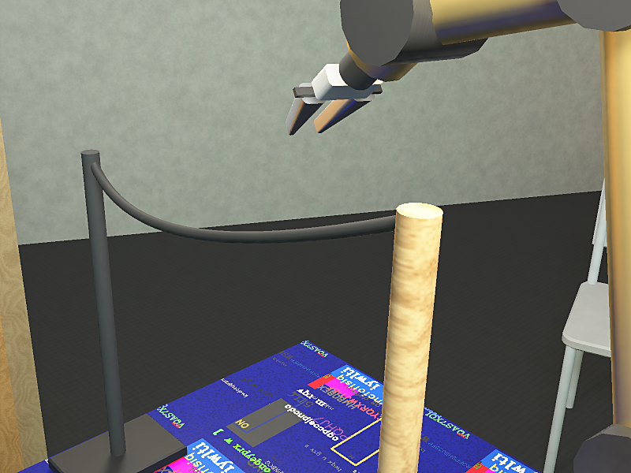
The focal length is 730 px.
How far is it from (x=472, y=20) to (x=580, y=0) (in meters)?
0.107

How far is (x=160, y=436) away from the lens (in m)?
0.855

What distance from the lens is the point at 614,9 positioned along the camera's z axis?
0.469 metres

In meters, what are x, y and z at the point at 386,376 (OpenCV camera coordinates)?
(0.044, 0.087, 0.451)

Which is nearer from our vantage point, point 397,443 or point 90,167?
point 397,443

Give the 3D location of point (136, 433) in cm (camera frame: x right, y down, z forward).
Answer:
(-21.2, 23.4, 85.8)

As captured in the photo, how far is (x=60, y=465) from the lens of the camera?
80.4 cm

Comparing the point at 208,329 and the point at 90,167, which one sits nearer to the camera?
the point at 90,167

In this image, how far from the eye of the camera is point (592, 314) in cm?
207.3

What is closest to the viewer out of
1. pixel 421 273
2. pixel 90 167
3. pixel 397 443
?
pixel 421 273

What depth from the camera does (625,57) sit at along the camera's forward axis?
1.595ft

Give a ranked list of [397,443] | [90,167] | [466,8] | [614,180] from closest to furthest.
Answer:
1. [397,443]
2. [614,180]
3. [466,8]
4. [90,167]

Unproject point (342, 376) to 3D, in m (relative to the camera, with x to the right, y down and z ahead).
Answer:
(0.038, 0.195, 1.011)

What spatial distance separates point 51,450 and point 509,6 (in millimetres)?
2034

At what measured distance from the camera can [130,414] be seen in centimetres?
233.7

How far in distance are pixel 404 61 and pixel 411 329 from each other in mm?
297

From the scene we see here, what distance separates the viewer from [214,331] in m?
2.842

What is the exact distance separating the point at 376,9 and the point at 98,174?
0.299m

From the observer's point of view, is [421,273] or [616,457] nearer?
[421,273]

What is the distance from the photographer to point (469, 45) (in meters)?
0.655

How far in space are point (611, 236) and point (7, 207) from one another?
5.308 feet

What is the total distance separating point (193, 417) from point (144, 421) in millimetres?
64

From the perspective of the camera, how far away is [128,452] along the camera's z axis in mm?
828
